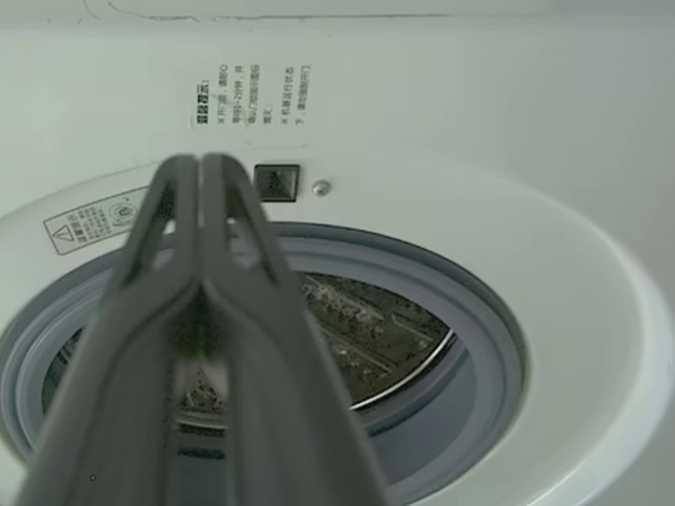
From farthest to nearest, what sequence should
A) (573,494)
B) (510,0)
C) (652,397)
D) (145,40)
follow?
(573,494), (652,397), (510,0), (145,40)

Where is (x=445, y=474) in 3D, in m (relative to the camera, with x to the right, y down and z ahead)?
(0.073, 0.157, 0.582)

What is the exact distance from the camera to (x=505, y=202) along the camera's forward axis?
387mm

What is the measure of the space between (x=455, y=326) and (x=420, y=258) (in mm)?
60

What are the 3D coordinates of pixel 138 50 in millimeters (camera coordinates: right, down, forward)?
(-77, -78, 270)

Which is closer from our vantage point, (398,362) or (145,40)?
(145,40)

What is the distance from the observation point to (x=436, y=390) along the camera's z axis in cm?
60.2

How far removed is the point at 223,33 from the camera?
0.889ft

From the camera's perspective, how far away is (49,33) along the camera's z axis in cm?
25.8

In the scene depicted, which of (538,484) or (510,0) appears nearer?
(510,0)

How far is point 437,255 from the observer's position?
0.414m

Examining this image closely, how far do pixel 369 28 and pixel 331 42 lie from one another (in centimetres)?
1.5

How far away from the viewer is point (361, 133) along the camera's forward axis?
0.316m

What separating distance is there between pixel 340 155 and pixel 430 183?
1.95 inches

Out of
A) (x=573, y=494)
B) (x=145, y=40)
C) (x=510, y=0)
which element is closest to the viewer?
(x=145, y=40)

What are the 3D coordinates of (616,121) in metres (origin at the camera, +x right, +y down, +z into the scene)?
(0.117, -0.058, 0.335)

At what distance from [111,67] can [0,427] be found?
1.018 feet

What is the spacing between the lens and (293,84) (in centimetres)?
29.3

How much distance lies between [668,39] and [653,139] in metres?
0.051

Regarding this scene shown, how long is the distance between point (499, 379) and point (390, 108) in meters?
0.245

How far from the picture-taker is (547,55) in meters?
0.304

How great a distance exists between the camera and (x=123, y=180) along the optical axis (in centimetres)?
33.9
